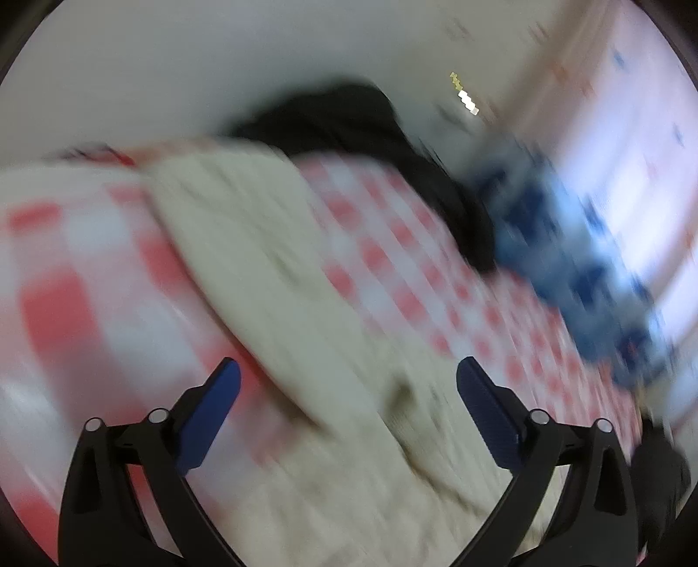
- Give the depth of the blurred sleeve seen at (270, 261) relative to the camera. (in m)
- 0.246 m
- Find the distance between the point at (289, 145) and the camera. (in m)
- 0.422 m
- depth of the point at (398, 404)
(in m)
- 0.282 m
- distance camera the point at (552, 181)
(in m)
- 0.679 m
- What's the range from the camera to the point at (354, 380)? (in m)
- 0.226 m
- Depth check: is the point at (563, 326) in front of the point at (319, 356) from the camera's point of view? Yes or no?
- no
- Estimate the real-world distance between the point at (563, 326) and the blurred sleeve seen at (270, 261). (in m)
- 0.955 m
